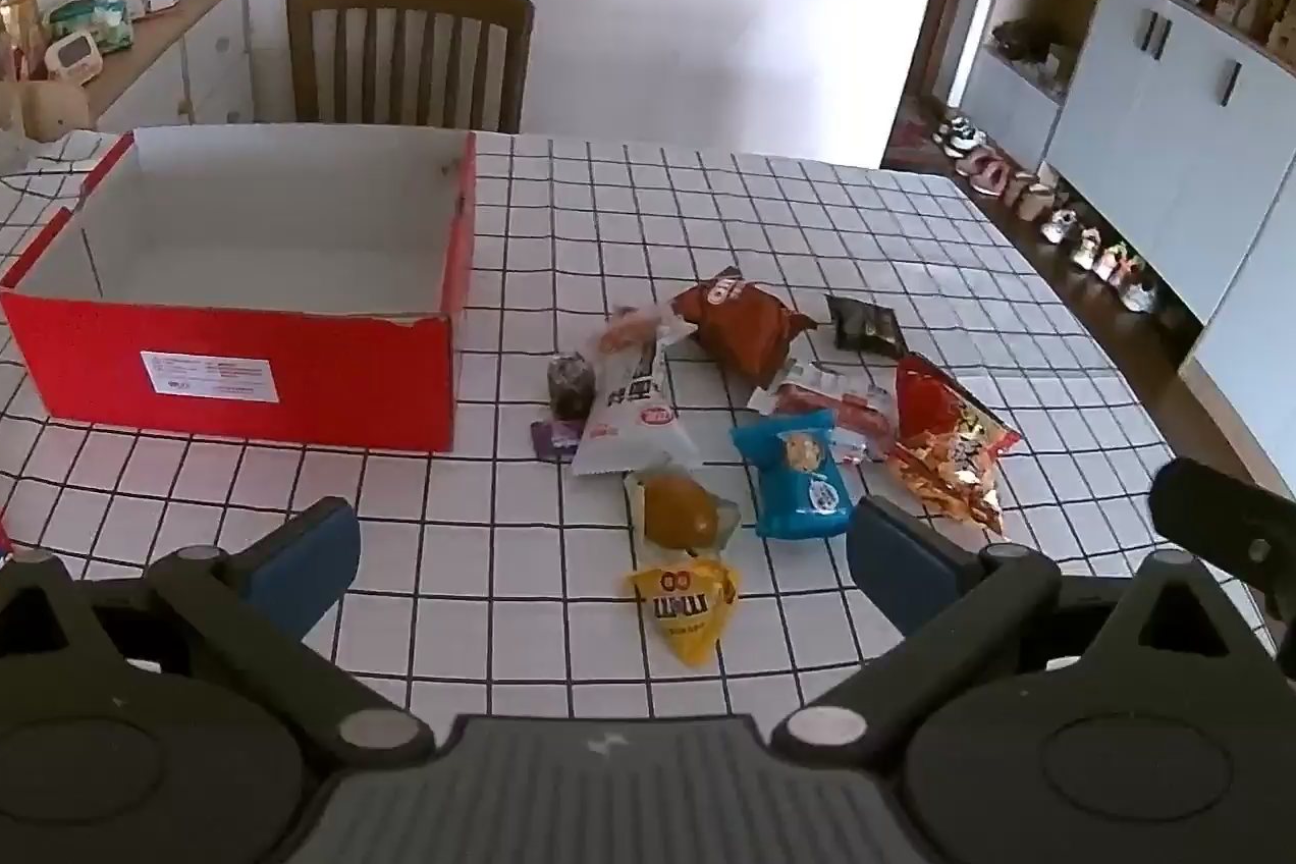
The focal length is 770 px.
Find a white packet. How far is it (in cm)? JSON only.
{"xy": [632, 431], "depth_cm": 41.9}
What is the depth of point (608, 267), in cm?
58.9
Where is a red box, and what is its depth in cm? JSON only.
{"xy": [230, 279], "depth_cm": 52.1}
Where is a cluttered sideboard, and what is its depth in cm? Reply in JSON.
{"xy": [1203, 53], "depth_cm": 162.6}
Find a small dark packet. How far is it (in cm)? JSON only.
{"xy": [864, 325], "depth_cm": 52.8}
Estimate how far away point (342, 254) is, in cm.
55.8
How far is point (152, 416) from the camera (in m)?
0.394
